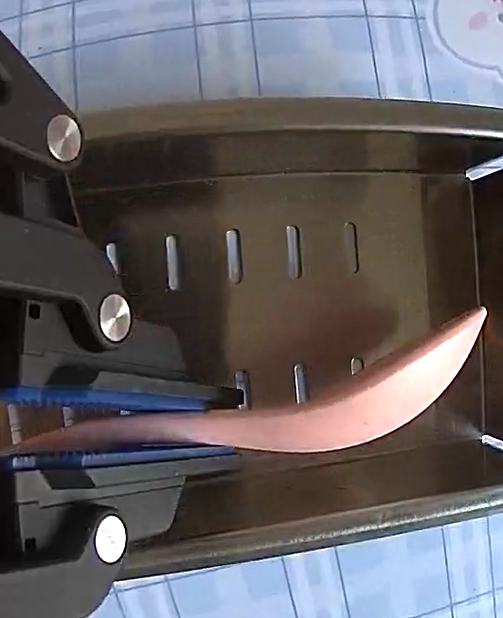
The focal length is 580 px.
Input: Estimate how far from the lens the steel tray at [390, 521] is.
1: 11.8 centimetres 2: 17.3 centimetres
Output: 1: 11.8 centimetres
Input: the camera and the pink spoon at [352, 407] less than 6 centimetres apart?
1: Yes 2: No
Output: 2: No
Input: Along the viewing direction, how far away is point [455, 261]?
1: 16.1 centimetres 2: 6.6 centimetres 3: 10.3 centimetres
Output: 1: 16.1 centimetres
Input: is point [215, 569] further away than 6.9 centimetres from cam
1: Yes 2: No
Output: 1: Yes
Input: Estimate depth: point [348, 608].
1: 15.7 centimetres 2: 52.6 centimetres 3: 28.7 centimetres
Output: 1: 15.7 centimetres
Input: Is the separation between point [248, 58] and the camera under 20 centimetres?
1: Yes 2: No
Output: 1: Yes
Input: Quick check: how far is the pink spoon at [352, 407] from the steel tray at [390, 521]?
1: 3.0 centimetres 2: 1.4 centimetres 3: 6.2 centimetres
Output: 1: 3.0 centimetres
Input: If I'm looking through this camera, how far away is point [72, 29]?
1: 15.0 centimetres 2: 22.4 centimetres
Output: 1: 15.0 centimetres
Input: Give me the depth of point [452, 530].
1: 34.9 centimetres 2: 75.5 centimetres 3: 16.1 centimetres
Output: 3: 16.1 centimetres
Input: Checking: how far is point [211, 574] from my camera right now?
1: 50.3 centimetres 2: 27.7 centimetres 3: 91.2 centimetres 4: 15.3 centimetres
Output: 4: 15.3 centimetres
